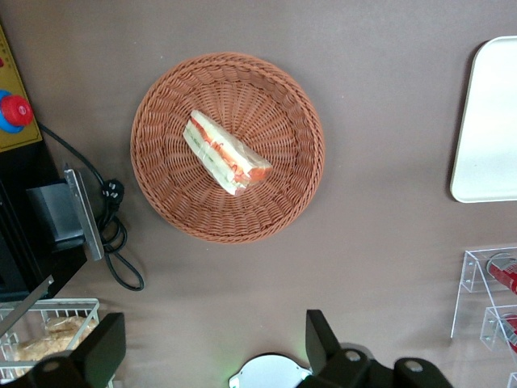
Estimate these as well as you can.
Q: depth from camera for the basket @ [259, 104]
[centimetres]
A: About 47.7 centimeters
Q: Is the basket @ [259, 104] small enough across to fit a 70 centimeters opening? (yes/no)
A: Yes
